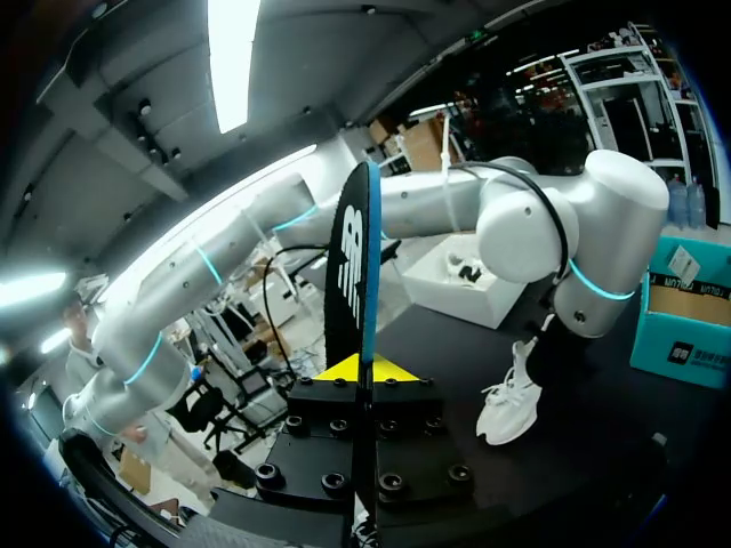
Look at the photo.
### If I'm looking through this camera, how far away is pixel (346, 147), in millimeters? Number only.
4823

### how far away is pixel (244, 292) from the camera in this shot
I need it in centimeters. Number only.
407.1

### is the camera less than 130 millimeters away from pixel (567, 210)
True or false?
False.

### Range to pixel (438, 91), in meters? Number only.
3.441

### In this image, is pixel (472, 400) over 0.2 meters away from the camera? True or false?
True.

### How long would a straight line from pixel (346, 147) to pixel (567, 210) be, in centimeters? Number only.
536.4

